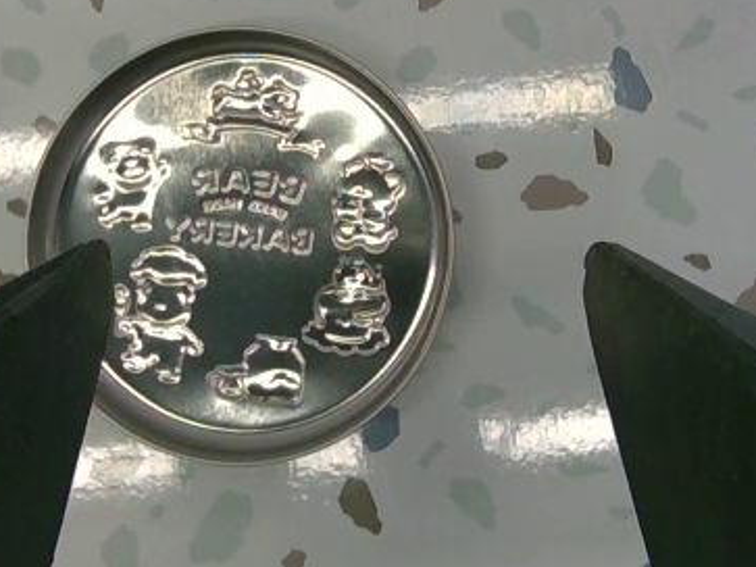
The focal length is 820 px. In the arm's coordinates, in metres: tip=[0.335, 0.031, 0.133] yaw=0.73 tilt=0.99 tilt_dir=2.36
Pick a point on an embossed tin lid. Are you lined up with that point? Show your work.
Embossed tin lid: pixel (257, 182)
Spot straight below the gripper: (383, 259)
Error right in the picture ≈ -0.041 m
Error up in the picture ≈ 0.025 m
Picture right, in the arm's axes = (cos(yaw), sin(yaw)) = (cos(0.73), sin(0.73)) = (0.745, 0.667)
Picture up, in the arm's axes = (-sin(yaw), cos(yaw)) = (-0.667, 0.745)
Move = error right × picture right + error up × picture up = -0.041 × (0.745, 0.667) + 0.025 × (-0.667, 0.745) = (-0.047, -0.009) m
Target = tip + move = (0.335, 0.031) + (-0.047, -0.009) = (0.288, 0.022) m
Length of the move = √((-0.047)² + (-0.009)²) = 0.048 m
Lined up (within 0.02 m)? 0.048 ≥ 0.02, so no
